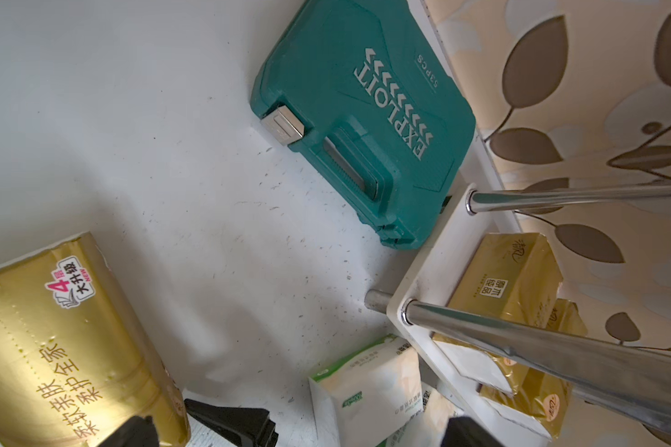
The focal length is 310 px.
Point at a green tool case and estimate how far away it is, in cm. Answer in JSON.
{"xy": [355, 96], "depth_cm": 29.0}
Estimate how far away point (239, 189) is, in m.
0.297
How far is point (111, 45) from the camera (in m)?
0.237
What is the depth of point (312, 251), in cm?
34.5
